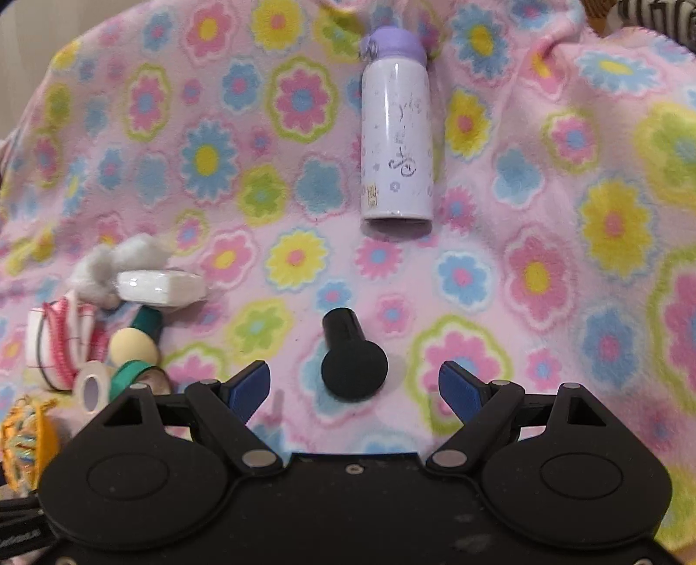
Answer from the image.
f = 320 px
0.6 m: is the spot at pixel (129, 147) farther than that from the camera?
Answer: No
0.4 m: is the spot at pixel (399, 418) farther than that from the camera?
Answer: No
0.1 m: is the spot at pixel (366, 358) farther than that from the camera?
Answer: Yes
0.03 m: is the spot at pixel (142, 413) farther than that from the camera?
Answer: Yes
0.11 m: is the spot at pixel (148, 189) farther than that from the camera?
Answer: Yes
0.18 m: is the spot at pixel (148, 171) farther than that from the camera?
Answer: Yes
